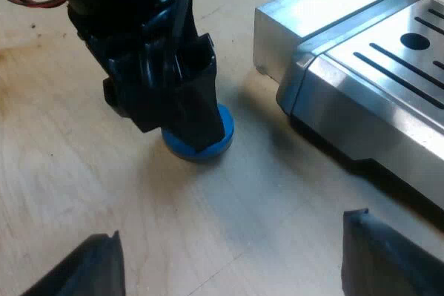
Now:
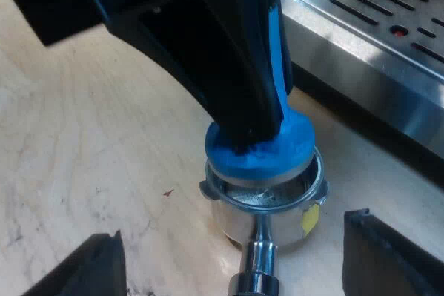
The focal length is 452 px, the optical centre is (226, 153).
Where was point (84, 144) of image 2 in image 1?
[170, 282]
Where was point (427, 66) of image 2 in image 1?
out of view
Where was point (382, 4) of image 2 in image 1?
out of view
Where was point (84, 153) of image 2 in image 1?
[170, 295]
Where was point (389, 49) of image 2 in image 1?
out of view
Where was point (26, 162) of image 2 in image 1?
out of view
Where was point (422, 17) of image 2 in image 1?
out of view
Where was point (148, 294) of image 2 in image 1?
out of view
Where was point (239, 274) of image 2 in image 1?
out of view
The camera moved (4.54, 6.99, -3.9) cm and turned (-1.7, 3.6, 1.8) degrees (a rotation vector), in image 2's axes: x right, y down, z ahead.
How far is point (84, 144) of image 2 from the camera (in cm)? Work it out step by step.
Match in image 1: (170, 282)
Lens distortion: small
Corrected for the turn = (170, 282) rotated by (1.7, -3.6, -1.8) degrees = (145, 271)
Parallax in y = 271 - 144 = 127 px
Pixels from centre = 271 - 153 = 118 px
Depth = (focal length · move down - pixels from centre · move ahead) / parallax = (452 · 6.99 - 118 · (-3.9)) / 127 = (3159.48 - (-460.2)) / 127 = 3619.68 / 127 = 28.5 cm
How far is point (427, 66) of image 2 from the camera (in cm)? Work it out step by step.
Match in image 1: out of view, so can't triangulate
Estimated depth ≈ 25.2 cm
